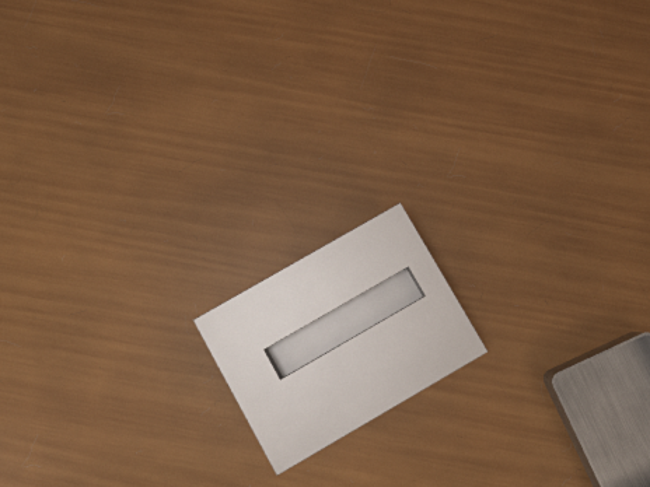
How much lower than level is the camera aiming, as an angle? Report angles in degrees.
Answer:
84
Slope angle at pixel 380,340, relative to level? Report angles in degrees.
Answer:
0
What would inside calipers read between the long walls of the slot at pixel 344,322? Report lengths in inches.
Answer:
0.8
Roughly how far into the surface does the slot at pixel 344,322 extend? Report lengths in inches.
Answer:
0.7
